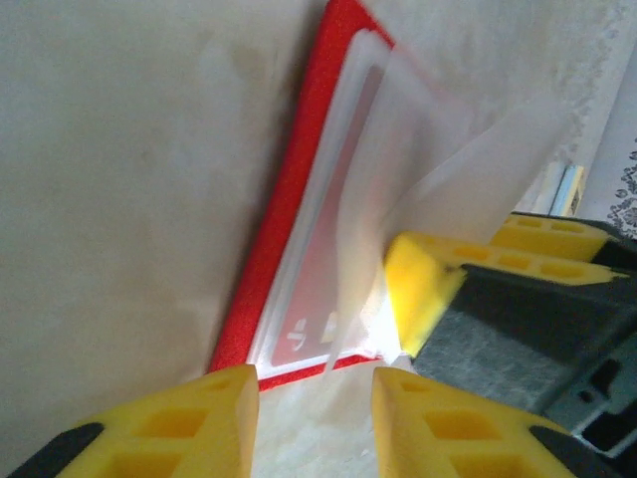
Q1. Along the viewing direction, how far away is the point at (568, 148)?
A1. 38.6 centimetres

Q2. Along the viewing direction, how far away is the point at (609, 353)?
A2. 9.1 centimetres

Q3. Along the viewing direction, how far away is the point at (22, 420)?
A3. 6.8 centimetres

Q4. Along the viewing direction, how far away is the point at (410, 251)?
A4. 12.3 centimetres

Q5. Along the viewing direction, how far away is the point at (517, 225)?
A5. 14.2 centimetres

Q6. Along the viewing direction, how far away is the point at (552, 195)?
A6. 39.3 centimetres

